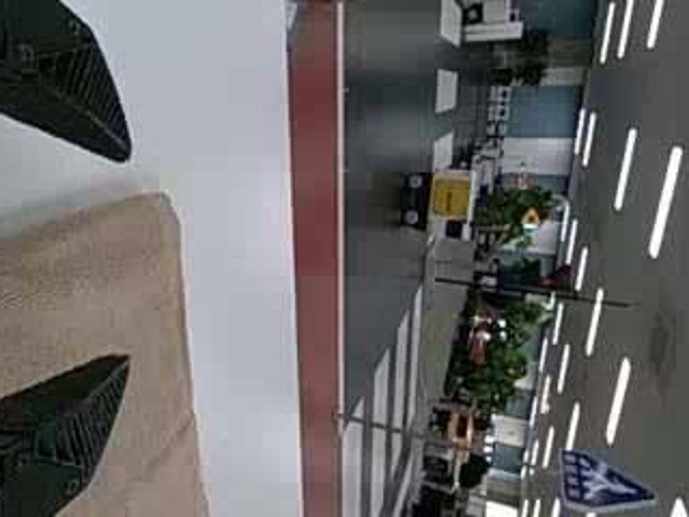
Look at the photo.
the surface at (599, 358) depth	7.77 m
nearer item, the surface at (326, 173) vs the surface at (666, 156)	the surface at (326, 173)
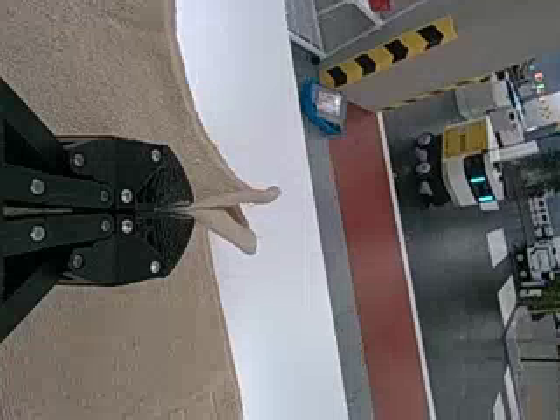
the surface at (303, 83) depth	2.14 m
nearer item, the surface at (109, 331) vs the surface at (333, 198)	the surface at (109, 331)
